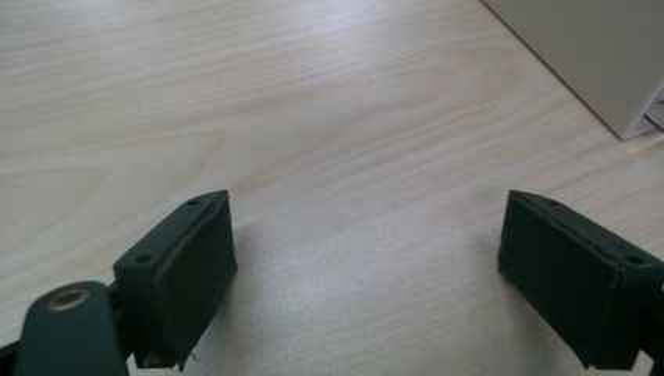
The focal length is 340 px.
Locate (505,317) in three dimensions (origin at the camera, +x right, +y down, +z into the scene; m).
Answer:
(0.060, 0.045, 0.117)

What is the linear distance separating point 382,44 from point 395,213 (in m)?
0.102

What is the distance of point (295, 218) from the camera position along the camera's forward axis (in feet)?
0.445

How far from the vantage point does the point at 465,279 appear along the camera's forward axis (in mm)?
124

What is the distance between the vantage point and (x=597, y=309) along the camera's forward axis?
0.068 meters

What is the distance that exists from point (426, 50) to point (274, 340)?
160 mm

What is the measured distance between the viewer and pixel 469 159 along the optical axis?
14.9 cm

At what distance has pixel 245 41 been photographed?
0.188 m

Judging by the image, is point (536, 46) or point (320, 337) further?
point (536, 46)

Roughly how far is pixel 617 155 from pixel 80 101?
254 millimetres

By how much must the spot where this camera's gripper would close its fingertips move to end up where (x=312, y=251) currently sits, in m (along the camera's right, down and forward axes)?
(-0.017, 0.016, 0.016)

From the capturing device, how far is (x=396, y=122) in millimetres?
159

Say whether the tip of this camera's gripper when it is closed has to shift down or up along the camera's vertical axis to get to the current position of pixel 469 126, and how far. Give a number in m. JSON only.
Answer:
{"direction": "up", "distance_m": 0.036}

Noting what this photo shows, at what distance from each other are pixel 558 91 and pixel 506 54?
3.4 cm

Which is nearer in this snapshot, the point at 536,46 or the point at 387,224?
the point at 387,224

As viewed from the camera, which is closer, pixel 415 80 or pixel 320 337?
pixel 320 337

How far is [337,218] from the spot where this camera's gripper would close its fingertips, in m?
0.024

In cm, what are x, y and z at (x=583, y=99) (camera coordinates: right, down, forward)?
(12.1, -4.3, 16.3)

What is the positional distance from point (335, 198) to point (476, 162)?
64 mm

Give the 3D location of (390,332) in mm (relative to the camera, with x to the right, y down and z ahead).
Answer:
(20, 49, 115)

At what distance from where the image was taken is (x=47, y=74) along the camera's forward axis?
177mm

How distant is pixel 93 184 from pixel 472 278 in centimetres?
15.8

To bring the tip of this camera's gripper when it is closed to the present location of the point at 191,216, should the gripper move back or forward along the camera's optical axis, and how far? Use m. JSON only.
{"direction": "back", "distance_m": 0.032}

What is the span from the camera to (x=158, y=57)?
18.3 centimetres

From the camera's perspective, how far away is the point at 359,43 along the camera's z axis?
187mm
